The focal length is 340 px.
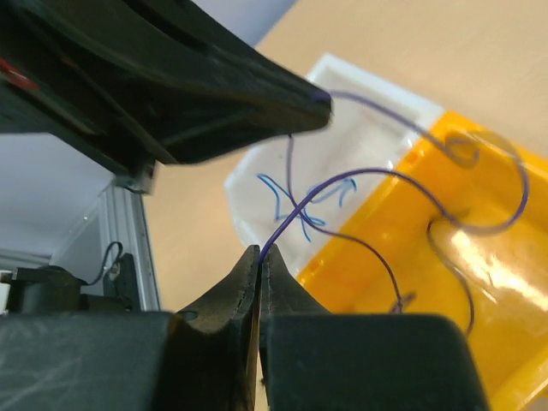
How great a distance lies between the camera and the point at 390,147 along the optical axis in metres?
0.29

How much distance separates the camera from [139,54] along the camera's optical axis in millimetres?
113

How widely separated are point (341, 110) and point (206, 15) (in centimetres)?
16.9

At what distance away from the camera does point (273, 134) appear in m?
0.17

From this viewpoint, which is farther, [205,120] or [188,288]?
[188,288]

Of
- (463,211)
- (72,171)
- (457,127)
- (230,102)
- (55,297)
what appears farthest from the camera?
(72,171)

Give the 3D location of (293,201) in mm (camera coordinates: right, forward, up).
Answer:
(17, 321, 6)

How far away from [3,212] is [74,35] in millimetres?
686

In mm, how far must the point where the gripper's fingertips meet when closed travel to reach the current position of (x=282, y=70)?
81

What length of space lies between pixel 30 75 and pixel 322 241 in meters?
0.17

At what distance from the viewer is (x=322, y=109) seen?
15.7 centimetres

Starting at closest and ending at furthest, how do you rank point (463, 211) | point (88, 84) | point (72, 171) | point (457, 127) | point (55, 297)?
1. point (88, 84)
2. point (457, 127)
3. point (463, 211)
4. point (55, 297)
5. point (72, 171)

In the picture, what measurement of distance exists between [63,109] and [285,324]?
0.12 meters

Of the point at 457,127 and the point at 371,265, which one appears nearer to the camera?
the point at 457,127

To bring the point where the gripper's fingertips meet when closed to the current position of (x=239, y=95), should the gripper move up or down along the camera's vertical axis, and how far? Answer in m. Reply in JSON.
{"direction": "up", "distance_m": 0.066}

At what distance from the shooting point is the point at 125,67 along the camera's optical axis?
11.1cm

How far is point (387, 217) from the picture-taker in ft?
0.71

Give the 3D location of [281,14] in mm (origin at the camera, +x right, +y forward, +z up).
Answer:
(9, 512, 295)

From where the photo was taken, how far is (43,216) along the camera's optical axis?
0.66m

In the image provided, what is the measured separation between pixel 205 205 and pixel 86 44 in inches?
13.41

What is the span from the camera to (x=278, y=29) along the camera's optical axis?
46.9 centimetres

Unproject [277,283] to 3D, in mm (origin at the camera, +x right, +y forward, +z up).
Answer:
(1, 96, -22)

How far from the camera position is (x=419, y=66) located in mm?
308

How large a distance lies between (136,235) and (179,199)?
0.316ft

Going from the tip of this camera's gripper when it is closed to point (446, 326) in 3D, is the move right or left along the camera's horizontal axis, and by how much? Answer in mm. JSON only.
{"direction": "right", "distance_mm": 22}

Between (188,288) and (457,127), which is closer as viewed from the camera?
(457,127)

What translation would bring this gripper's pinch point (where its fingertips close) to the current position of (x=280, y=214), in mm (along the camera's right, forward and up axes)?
(10, 169, 13)
